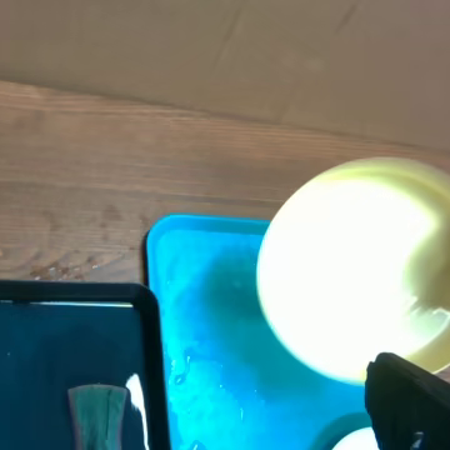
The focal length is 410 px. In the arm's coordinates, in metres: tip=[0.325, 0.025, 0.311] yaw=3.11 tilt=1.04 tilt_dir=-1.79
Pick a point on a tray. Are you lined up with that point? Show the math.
Tray: at (251, 400)
Going straight down, the gripper lands at: (59, 447)
Offset right in the picture ~ 0.190 m
Offset up in the picture ~ 0.048 m
Picture right, in the arm's axes = (cos(yaw), sin(yaw)) = (cos(3.11), sin(3.11)) = (-1.000, 0.032)
Picture up, in the arm's axes = (-sin(yaw), cos(yaw)) = (-0.032, -1.000)
Move = offset right * picture right + offset up * picture up = 0.190 * (-1.000, 0.032) + 0.048 * (-0.032, -1.000) = (-0.192, -0.042) m
Target = tip + move = (0.325, 0.025) + (-0.192, -0.042) = (0.133, -0.017) m
Length of the move = sqrt((-0.192)**2 + (-0.042)**2) = 0.197 m
Lined up (within 0.02 m)? 0.197 >= 0.02, so no
